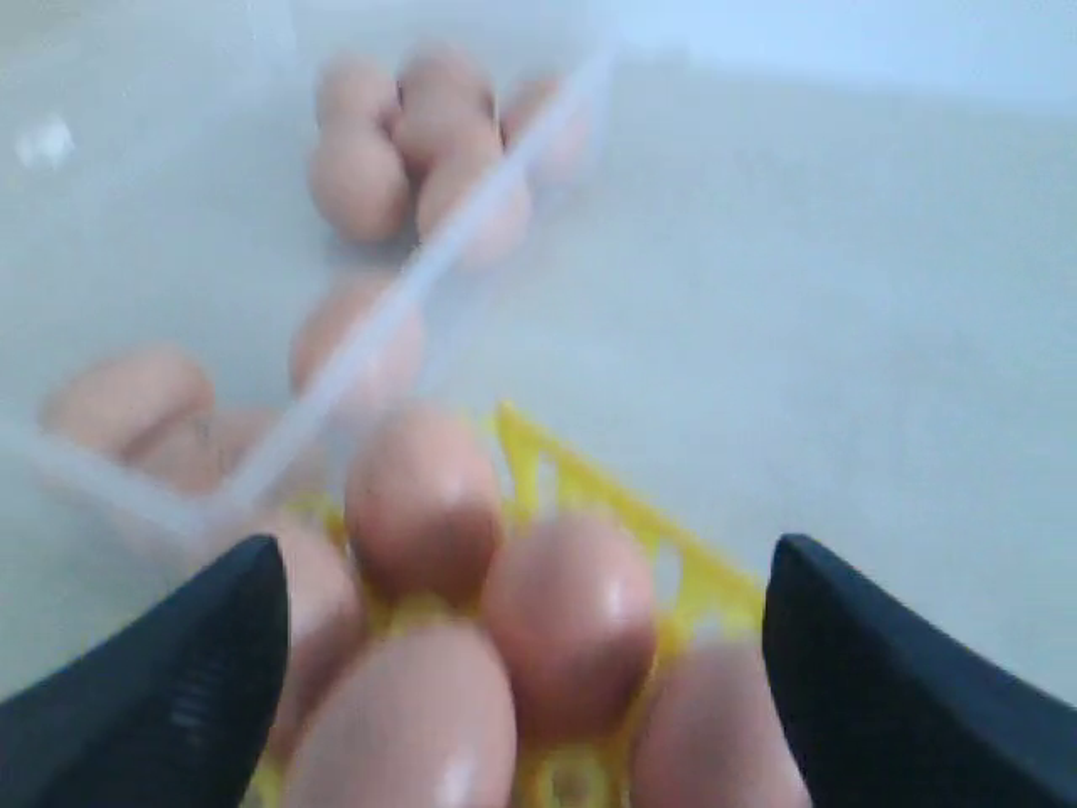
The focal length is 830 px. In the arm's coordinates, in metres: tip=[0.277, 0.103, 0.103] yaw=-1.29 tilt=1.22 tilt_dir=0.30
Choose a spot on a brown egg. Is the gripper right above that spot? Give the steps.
Brown egg: pixel (569, 605)
Where the gripper would land: (542, 797)
Gap right in the image ~ 0.006 m
Gap up in the image ~ 0.029 m
Image right, in the arm's axes = (cos(yaw), sin(yaw)) = (cos(-1.29), sin(-1.29)) = (0.277, -0.961)
Image up, in the arm's axes = (-sin(yaw), cos(yaw)) = (0.961, 0.277)
Move = gap right * image right + gap up * image up = 0.006 * (0.277, -0.961) + 0.029 * (0.961, 0.277) = (0.030, 0.002) m
New position = tip + move = (0.277, 0.103) + (0.030, 0.002) = (0.307, 0.105) m
Length of the move = sqrt(0.030**2 + 0.002**2) = 0.030 m
Lined up (within 0.02 m)? 0.030 >= 0.02, so no
